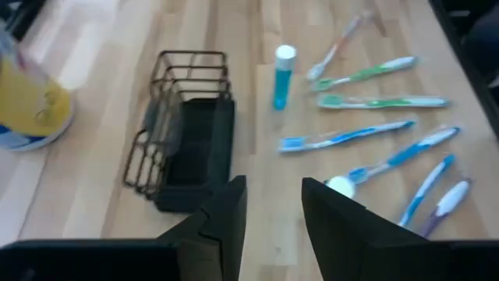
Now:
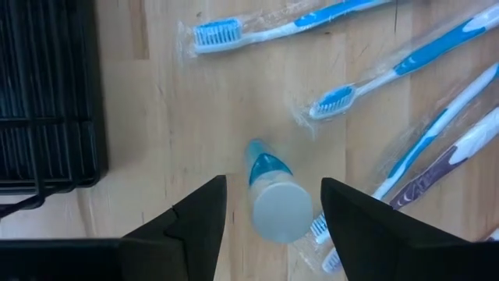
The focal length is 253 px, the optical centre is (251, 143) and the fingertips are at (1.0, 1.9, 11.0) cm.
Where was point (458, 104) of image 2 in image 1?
[429, 179]
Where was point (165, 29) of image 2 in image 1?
[265, 142]
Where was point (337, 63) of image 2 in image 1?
[354, 159]
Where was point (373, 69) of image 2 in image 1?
[375, 163]
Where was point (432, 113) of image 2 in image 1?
[416, 186]
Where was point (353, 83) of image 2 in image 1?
[365, 169]
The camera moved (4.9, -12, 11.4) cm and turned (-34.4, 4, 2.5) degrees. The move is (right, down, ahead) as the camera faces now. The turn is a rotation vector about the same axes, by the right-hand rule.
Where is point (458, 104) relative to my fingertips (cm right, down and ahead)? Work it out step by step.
Match in image 1: (429, 179)
Lens distortion: small
Without the rotation = (429, 179) rotated by (34.4, -4, -2.5) degrees = (419, 12)
Shift in y = 12 - 104 = -92 px
Pixels from centre = 12 - 143 = -131 px
Depth = (focal length * move down - pixels from centre * move ahead) / shift = (253 * (-12) - (-131) * 11.4) / (-92) = (-3036 - (-1493.4)) / (-92) = -1542.6 / (-92) = 16.8 cm
Right of the camera ~ 13.9 cm
Down from the camera ~ -2.6 cm
From the fingertips = (right, down, depth) - fingertips = (13.9, -2.6, 16.8) - (1.0, 1.9, 11.0) = (12.9, -4.5, 5.8) cm
Between the fingers? no
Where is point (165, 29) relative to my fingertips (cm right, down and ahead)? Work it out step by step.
Match in image 1: (265, 142)
Lens distortion: small
Without the rotation = (265, 142) rotated by (34.4, -4, -2.5) degrees = (244, -32)
Shift in x = 244 - 165 = 79 px
Pixels from centre = 244 - 251 = -7 px
Depth = (focal length * move right - pixels from centre * move ahead) / shift = (253 * 4.9 - (-7) * 11.4) / 79 = (1239.7 - (-79.8)) / 79 = 1319.5 / 79 = 16.7 cm
Right of the camera = (x - centre x) * depth / focal length = (165 - 251) * 16.7 / 253 = -5.7 cm
Down from the camera = (y - centre y) * depth / focal length = (29 - 143) * 16.7 / 253 = -7.5 cm
From the fingertips = (right, down, depth) - fingertips = (-5.7, -7.5, 16.7) - (1.0, 1.9, 11.0) = (-6.7, -9.4, 5.7) cm
Between the fingers? no
